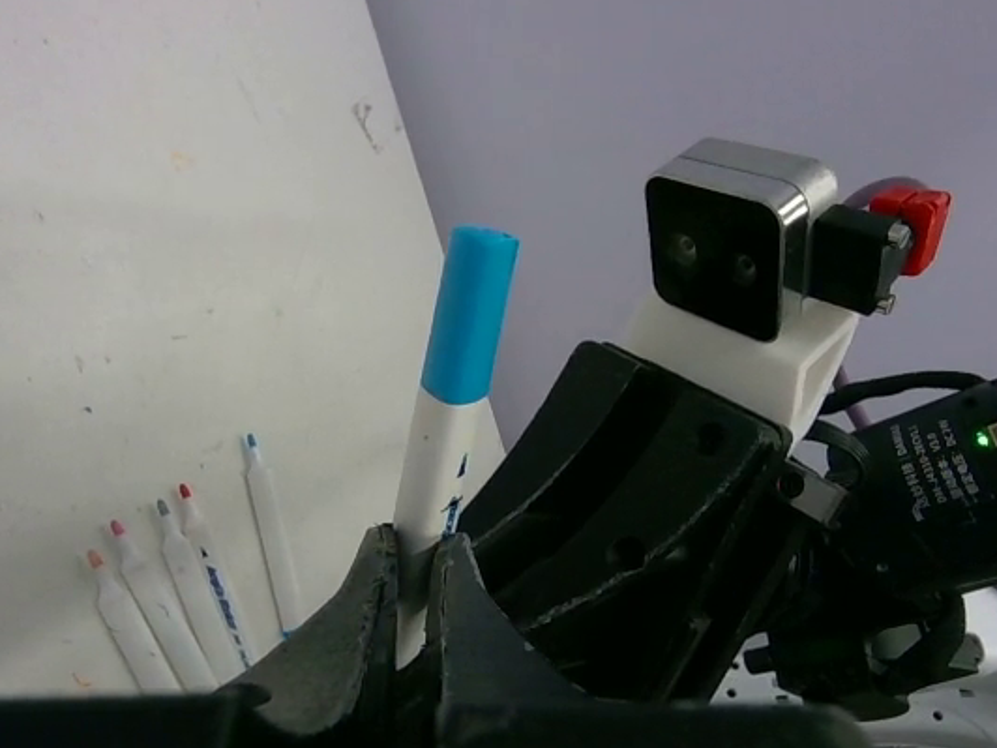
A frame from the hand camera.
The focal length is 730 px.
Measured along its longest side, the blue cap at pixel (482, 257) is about 3 centimeters.
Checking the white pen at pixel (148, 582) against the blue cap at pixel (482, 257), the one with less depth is the blue cap.
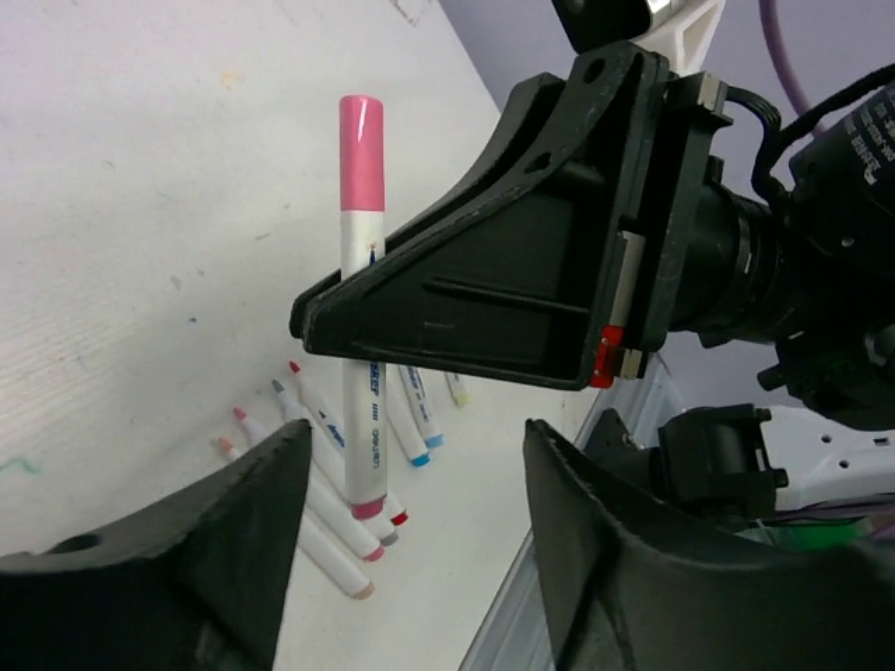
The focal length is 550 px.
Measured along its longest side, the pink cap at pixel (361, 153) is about 3 centimeters.
